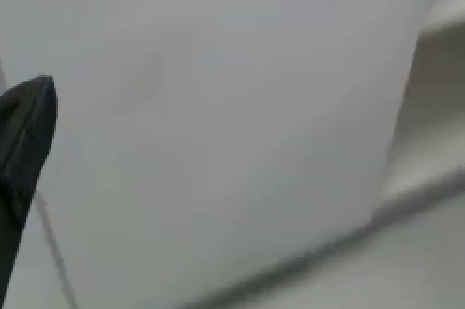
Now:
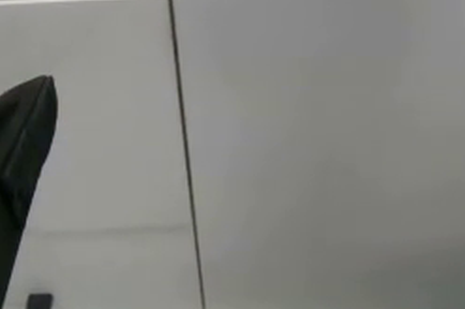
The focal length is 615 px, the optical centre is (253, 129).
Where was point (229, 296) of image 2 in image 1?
[99, 297]
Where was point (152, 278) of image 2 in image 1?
[27, 299]
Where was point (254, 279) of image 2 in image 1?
[116, 273]
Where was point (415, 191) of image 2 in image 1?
[223, 154]
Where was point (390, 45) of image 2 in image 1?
[171, 38]
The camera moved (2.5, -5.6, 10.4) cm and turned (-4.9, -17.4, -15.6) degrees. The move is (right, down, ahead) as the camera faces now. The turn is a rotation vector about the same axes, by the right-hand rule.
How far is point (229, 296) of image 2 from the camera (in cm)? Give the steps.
Match in image 1: (99, 297)
Lens distortion: small
Without the rotation = (99, 297) rotated by (4.9, 17.4, 15.6) degrees = (258, 217)
Disparity in y = 217 - 296 = -79 px
Pixels from centre = 217 - 129 = 88 px
Depth = (focal length * move down - pixels from centre * move ahead) / disparity = (615 * (-5.6) - 88 * 10.4) / (-79) = (-3444 - 915.2) / (-79) = -4359.2 / (-79) = 55.2 cm
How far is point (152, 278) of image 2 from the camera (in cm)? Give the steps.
Match in image 1: (27, 299)
Lens distortion: small
Without the rotation = (27, 299) rotated by (4.9, 17.4, 15.6) degrees = (196, 197)
Disparity in y = 197 - 278 = -81 px
Pixels from centre = 197 - 129 = 68 px
Depth = (focal length * move down - pixels from centre * move ahead) / disparity = (615 * (-5.6) - 68 * 10.4) / (-81) = (-3444 - 707.2) / (-81) = -4151.2 / (-81) = 51.2 cm
